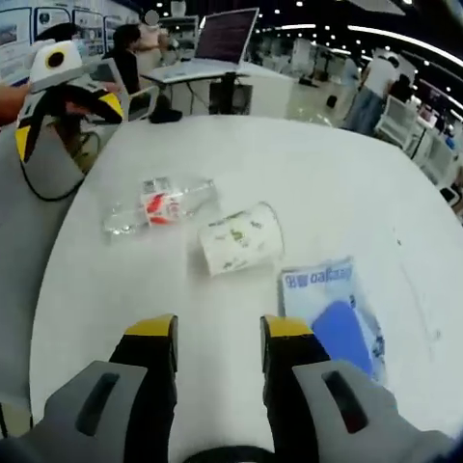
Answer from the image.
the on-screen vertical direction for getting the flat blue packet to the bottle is up
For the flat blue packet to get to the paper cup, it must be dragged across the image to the left.
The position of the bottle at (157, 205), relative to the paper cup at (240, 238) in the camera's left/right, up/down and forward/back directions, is 95 mm to the left, 37 mm up and 42 mm forward.
